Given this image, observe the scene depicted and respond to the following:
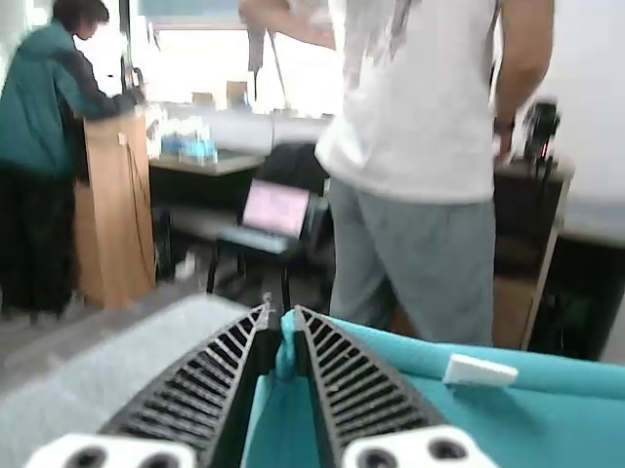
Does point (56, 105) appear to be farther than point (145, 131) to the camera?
No

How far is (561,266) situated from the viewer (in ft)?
5.476

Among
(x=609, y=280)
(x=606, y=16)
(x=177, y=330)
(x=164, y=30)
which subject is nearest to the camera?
(x=177, y=330)

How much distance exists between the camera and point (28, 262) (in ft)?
6.309

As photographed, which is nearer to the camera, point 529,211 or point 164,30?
point 529,211

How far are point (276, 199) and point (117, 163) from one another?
0.729 meters

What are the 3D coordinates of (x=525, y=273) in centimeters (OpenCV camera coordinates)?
(65.8, 12.8, 131.6)

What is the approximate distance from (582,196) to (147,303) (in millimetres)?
2084

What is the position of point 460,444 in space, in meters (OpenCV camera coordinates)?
(0.026, 0.035, 0.072)

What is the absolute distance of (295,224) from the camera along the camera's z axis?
203.4cm

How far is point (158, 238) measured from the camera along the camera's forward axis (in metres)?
2.400

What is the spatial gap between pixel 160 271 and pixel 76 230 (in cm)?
52.0

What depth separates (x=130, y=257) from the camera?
216.4 cm

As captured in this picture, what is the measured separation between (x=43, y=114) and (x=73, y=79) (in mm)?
181

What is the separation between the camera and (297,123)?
255.2 centimetres

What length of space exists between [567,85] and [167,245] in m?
2.091

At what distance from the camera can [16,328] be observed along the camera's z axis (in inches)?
74.70

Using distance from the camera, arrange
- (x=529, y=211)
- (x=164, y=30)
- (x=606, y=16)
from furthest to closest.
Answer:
(x=164, y=30), (x=606, y=16), (x=529, y=211)

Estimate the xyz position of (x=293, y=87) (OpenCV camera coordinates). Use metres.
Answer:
(-0.052, -0.807, 2.509)

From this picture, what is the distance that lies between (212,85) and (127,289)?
1.432 m

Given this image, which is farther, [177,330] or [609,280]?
[609,280]

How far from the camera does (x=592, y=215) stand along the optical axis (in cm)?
175.5

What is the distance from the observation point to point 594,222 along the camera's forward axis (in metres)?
1.674
